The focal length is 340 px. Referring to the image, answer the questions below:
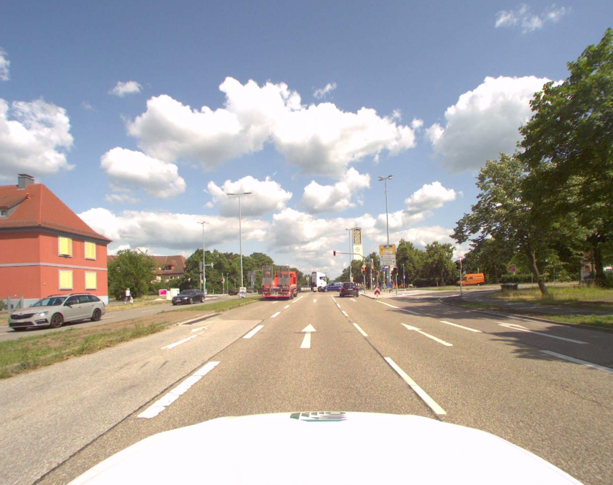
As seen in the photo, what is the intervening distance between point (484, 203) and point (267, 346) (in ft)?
71.1

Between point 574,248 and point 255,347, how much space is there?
3031cm

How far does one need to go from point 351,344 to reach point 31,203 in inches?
1259

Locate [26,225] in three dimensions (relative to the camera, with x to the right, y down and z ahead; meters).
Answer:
(-21.11, -1.16, 26.42)

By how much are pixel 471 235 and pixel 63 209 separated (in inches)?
1374

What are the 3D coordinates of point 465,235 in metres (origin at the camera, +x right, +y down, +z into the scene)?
(11.93, -0.46, 25.33)

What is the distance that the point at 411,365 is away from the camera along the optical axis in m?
6.20

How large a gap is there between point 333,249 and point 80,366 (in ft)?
132

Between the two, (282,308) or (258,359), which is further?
(282,308)

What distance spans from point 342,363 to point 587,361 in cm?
461

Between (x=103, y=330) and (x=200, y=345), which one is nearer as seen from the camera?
(x=200, y=345)

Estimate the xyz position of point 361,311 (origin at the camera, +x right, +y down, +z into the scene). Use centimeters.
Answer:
(298, 368, 1783)

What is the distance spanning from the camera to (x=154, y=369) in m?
6.08

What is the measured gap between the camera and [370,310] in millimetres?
18526

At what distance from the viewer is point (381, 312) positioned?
1711 cm

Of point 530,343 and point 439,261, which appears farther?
point 439,261

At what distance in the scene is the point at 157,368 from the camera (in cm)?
605

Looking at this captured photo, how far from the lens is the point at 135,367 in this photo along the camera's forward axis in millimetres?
6273

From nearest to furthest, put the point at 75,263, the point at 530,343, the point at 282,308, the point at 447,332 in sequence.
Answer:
the point at 530,343
the point at 447,332
the point at 282,308
the point at 75,263

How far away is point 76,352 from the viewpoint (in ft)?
24.7

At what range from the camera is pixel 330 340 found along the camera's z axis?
8.83 metres

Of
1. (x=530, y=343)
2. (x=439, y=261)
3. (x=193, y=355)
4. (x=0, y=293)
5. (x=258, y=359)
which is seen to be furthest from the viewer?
(x=439, y=261)

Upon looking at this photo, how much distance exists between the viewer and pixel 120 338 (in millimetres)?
9302
